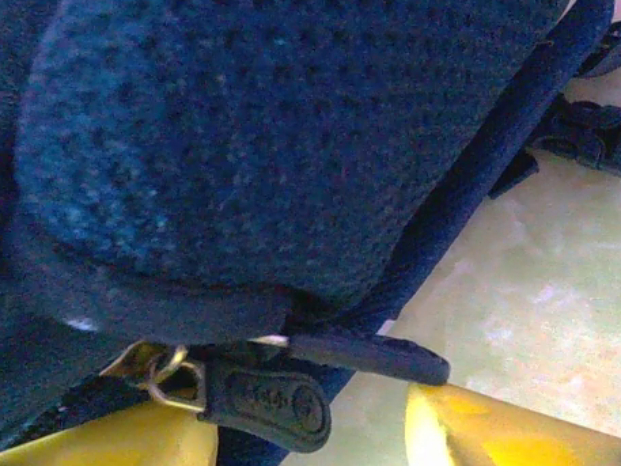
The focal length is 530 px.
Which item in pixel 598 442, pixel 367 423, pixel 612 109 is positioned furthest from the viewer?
pixel 367 423

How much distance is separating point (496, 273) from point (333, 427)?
0.340 ft

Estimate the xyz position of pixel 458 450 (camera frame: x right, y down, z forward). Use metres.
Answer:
(0.019, 0.027, 0.068)

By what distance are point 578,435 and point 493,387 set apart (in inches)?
6.09

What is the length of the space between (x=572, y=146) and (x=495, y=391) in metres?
0.104

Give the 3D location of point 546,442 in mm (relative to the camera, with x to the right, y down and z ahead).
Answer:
(31, 28, 72)

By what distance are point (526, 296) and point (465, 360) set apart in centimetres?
3.7

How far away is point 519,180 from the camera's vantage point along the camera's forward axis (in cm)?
23.1

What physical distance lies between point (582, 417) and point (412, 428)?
136 mm

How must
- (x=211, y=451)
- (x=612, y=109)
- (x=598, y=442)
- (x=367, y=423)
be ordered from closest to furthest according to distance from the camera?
1. (x=598, y=442)
2. (x=211, y=451)
3. (x=612, y=109)
4. (x=367, y=423)

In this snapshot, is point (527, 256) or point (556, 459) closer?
point (556, 459)

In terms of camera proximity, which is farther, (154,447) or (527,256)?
(527,256)

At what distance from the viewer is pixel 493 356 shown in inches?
8.72

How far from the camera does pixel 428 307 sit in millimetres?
248

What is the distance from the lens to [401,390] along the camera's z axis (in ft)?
0.789

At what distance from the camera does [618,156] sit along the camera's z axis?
19.9 cm

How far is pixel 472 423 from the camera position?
75 mm

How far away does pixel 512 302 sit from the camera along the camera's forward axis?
22.5 cm

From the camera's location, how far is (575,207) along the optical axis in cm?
22.3

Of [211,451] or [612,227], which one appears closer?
[211,451]

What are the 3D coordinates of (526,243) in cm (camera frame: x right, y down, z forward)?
(9.3, 0.4, 23.1)

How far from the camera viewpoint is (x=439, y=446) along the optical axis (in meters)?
0.074
